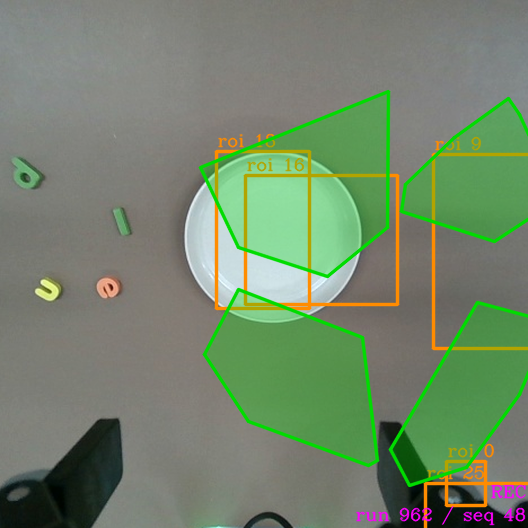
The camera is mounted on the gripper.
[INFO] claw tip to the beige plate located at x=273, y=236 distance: 0.363m
